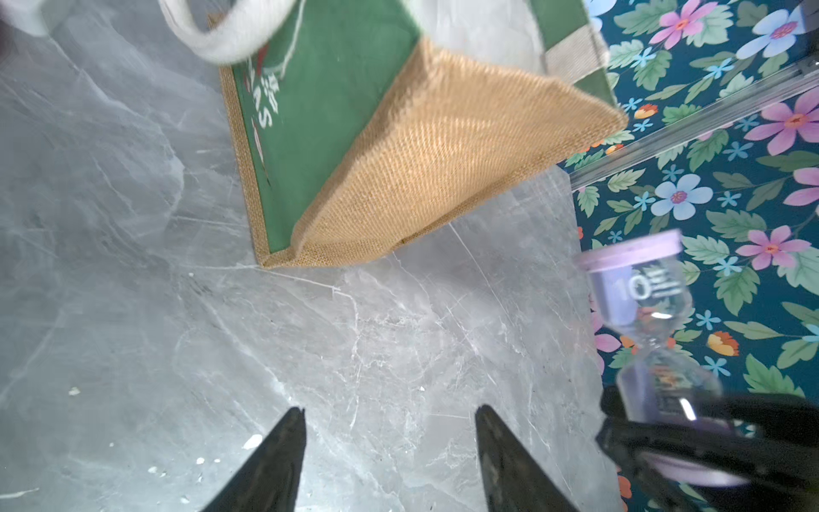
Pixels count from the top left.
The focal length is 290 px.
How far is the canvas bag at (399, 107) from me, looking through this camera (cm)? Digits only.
10.1
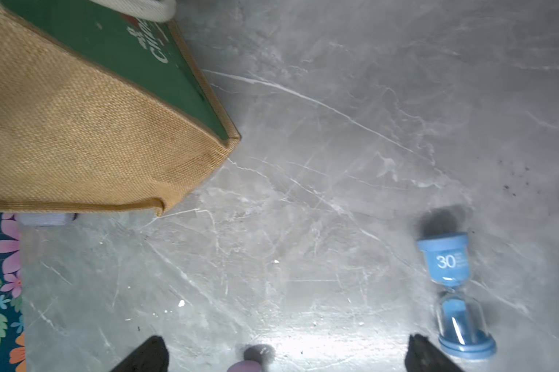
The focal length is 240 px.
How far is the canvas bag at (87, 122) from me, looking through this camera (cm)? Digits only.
21.3
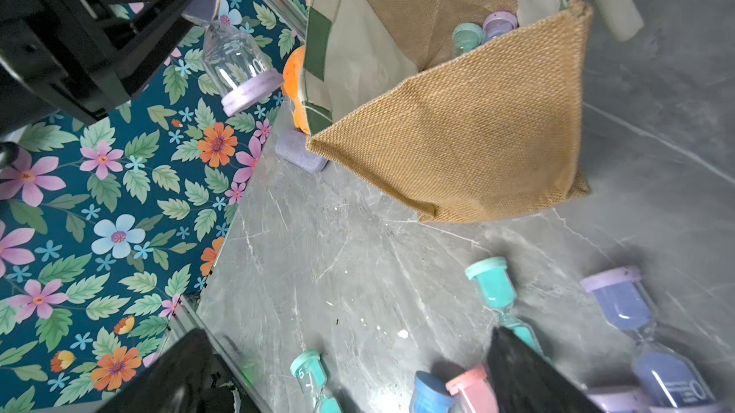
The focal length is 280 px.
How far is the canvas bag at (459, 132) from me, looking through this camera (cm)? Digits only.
21.9
